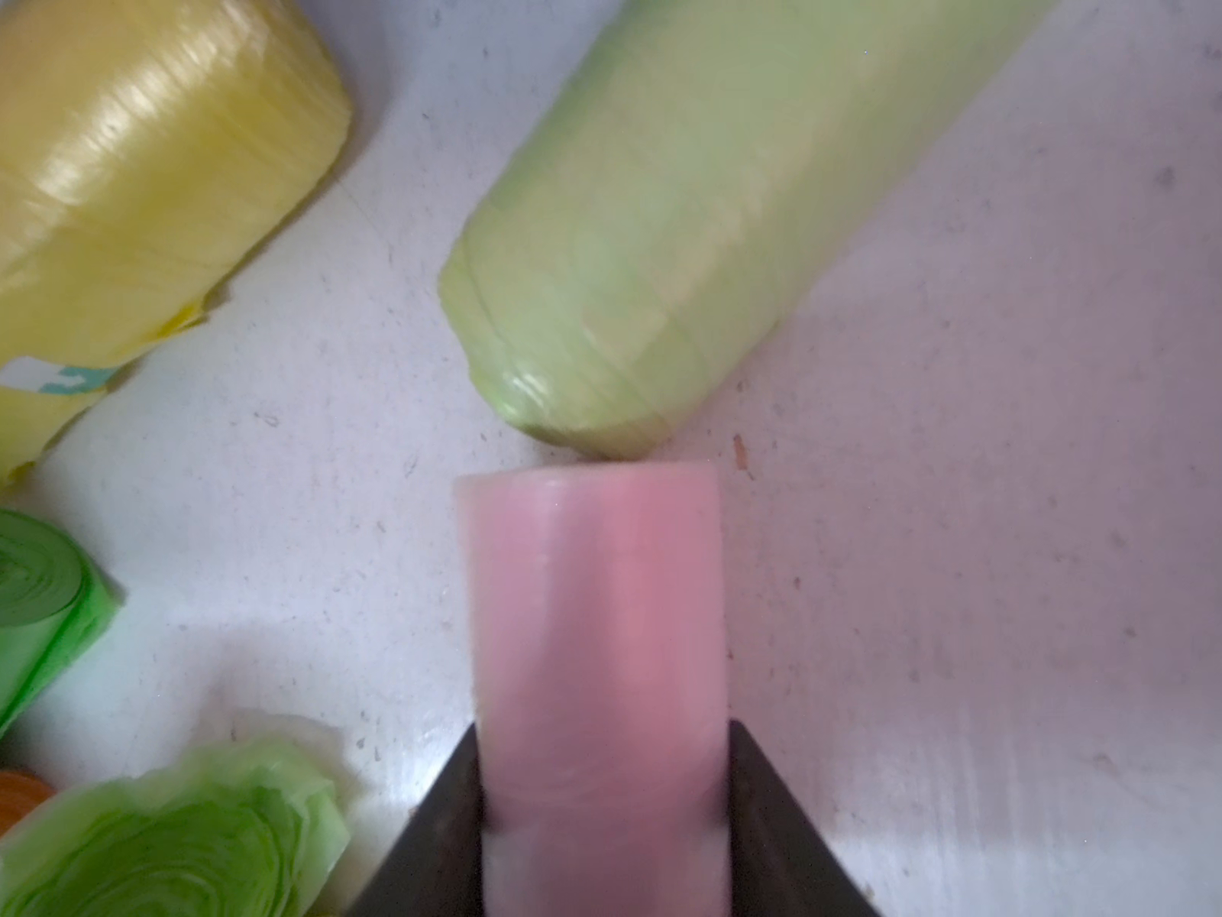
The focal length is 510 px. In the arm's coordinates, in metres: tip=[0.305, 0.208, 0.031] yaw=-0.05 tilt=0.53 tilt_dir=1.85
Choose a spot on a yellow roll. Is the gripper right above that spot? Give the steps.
Yellow roll: at (121, 135)
Spot straight below the gripper: (624, 700)
Offset right in the image: about -0.090 m
Offset up in the image: about 0.108 m
Image right, in the arm's axes = (cos(yaw), sin(yaw)) = (cos(-0.05), sin(-0.05)) = (0.999, -0.050)
Image up, in the arm's axes = (-sin(yaw), cos(yaw)) = (0.050, 0.999)
Move = offset right * image right + offset up * image up = -0.090 * (0.999, -0.050) + 0.108 * (0.050, 0.999) = (-0.085, 0.112) m
Goal = tip + move = (0.305, 0.208) + (-0.085, 0.112) = (0.220, 0.320) m
Length of the move = sqrt((-0.085)^2 + 0.112^2) = 0.141 m
Lined up (within 0.02 m)? 0.141 >= 0.02, so no
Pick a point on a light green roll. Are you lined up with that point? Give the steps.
Light green roll: at (737, 122)
Spot straight below the gripper: (624, 700)
Offset right in the image: about 0.023 m
Offset up in the image: about 0.095 m
Image right, in the arm's axes = (cos(yaw), sin(yaw)) = (cos(-0.05), sin(-0.05)) = (0.999, -0.050)
Image up, in the arm's axes = (-sin(yaw), cos(yaw)) = (0.050, 0.999)
Move = offset right * image right + offset up * image up = 0.023 * (0.999, -0.050) + 0.095 * (0.050, 0.999) = (0.028, 0.094) m
Goal = tip + move = (0.305, 0.208) + (0.028, 0.094) = (0.333, 0.302) m
Length of the move = sqrt(0.028^2 + 0.094^2) = 0.098 m
Lined up (within 0.02 m)? 0.098 >= 0.02, so no
